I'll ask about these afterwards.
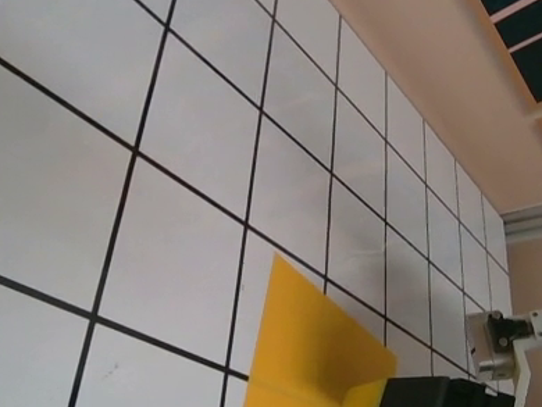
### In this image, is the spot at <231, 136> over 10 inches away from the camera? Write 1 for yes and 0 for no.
1

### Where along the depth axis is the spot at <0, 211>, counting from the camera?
It's 9.3 inches away.

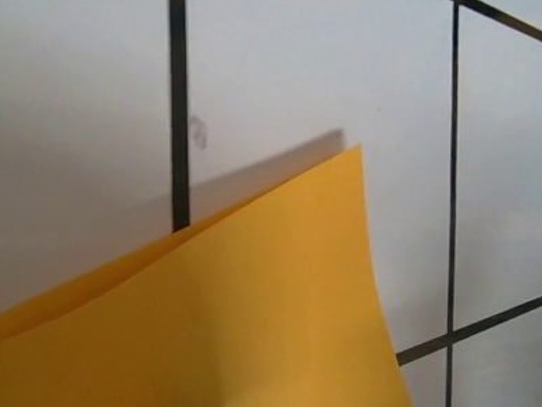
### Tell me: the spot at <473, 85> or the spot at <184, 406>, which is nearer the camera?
Looks like the spot at <184, 406>.

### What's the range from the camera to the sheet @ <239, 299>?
Roughly 4.1 inches.

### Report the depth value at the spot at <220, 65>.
It's 4.0 inches away.

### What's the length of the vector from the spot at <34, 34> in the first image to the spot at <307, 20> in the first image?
About 12.2 inches.

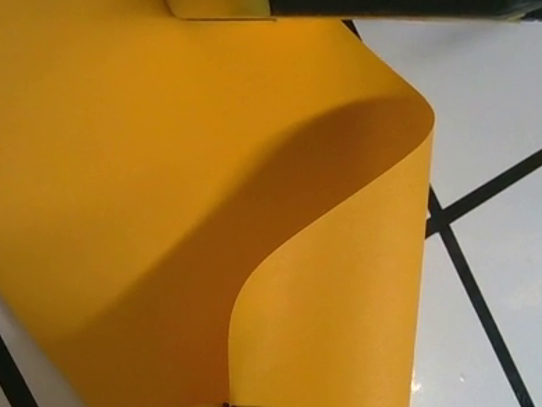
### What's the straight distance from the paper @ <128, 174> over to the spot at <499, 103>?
Somewhere around 3.9 inches.

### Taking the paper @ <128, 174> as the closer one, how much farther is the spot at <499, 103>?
1.8 inches farther.

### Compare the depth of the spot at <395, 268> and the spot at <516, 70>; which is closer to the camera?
The spot at <395, 268> is closest.

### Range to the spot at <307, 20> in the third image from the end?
Somewhere near 20.9 inches.

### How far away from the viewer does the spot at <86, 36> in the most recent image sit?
4.2 inches or so.

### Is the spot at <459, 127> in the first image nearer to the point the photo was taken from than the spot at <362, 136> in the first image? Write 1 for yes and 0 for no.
0

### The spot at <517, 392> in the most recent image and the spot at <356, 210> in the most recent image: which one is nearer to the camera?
The spot at <356, 210> in the most recent image is closer to the camera.

